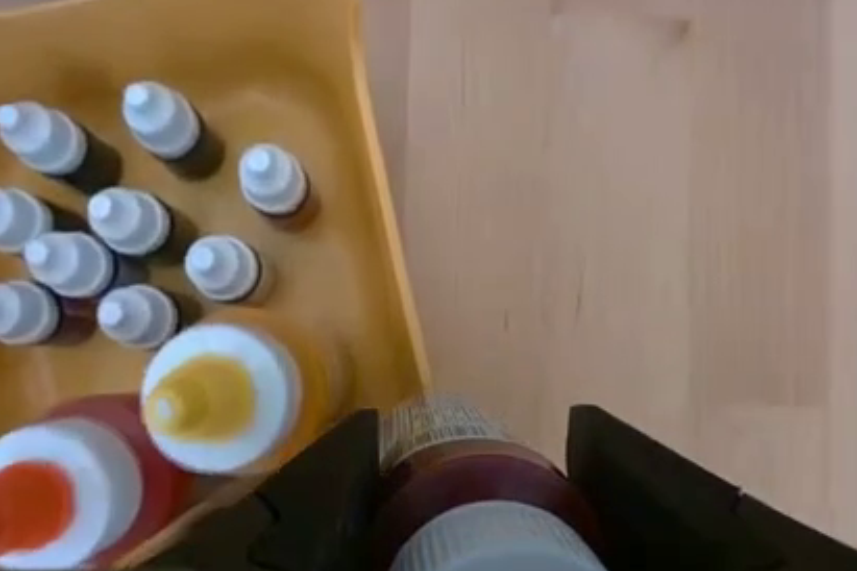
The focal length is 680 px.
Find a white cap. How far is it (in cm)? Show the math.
Position in the image: (40, 134)
Opposite edges: (25, 161), (51, 109)
Size in the image = sqrt((51 - 25)**2 + (161 - 109)**2) = 58 px
Actual size ~ 1.6 cm
Depth = focal length * actual size / size in the image = 680 * 1.6 / 58 = 18.8 cm
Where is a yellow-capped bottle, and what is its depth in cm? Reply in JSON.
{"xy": [242, 394], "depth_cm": 12.6}
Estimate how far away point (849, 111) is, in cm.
23.2
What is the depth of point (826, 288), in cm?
22.8
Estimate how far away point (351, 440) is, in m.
0.089
